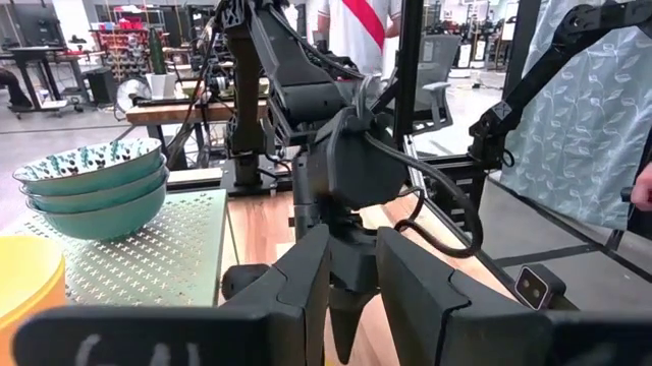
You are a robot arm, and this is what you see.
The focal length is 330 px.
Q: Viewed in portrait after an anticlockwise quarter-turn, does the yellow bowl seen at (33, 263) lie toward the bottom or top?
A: bottom
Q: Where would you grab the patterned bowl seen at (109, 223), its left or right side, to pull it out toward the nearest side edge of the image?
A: left
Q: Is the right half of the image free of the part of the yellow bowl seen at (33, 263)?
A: yes
